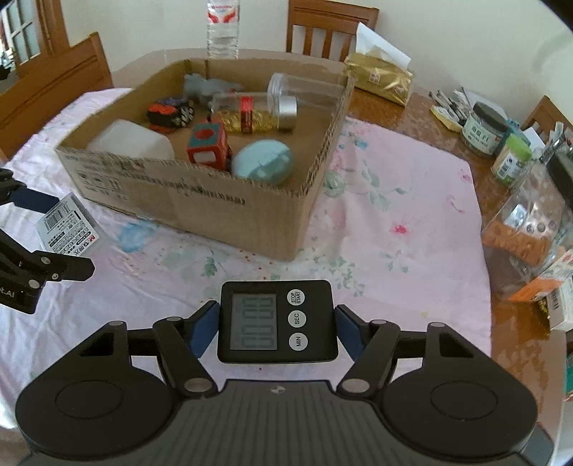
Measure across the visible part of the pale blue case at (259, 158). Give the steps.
Real size ≈ 5.1 cm
Edge pixels: (236, 154), (292, 166)
Size in pixels = √((292 - 236)² + (166 - 154)²) = 57 px
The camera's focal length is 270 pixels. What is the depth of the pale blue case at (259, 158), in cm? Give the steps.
Distance = focal length · real size / size in pixels = 270 · 5.1 / 57 = 24.2 cm
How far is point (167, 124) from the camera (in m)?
0.270
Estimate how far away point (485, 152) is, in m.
0.329
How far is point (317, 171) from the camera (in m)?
0.163
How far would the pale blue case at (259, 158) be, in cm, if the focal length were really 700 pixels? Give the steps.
Distance = focal length · real size / size in pixels = 700 · 5.1 / 57 = 62.6 cm
